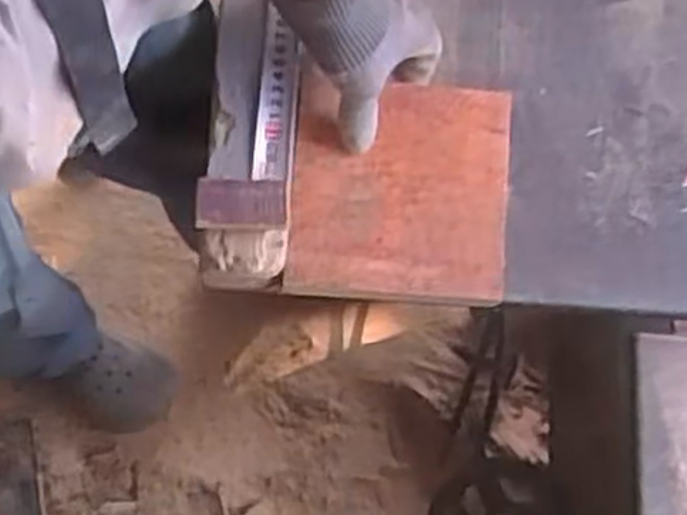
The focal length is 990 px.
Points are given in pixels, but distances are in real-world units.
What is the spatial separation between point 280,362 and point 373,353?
0.461 feet

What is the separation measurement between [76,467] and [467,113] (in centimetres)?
89.1

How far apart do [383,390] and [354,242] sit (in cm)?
68.3

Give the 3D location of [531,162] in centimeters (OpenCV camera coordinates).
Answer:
(13.6, -6.8, 75.1)

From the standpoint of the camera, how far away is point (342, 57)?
2.115 feet

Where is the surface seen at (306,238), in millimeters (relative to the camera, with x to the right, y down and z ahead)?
(-28, -12, 697)

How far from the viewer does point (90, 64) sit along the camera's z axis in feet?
1.783

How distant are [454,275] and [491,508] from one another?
0.254 metres

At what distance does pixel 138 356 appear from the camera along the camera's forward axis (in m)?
1.386

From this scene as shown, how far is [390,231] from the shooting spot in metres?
0.707

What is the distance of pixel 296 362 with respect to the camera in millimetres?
1409

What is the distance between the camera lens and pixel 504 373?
1.253 meters

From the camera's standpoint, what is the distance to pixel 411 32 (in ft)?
2.196

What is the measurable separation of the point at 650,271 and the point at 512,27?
0.690 feet

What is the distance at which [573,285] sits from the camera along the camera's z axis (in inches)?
28.80

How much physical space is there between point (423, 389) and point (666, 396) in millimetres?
615

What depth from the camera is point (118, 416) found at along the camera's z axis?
1369 millimetres

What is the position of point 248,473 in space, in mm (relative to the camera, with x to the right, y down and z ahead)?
(-139, 309, 1387)
